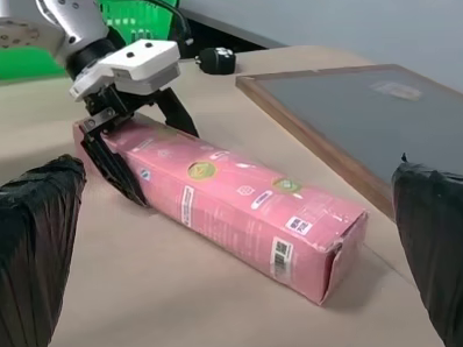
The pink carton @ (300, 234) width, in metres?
0.063 m
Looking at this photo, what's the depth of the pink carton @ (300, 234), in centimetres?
28.9 cm
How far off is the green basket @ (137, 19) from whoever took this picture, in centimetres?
69.2 cm
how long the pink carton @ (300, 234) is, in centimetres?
21.0 cm
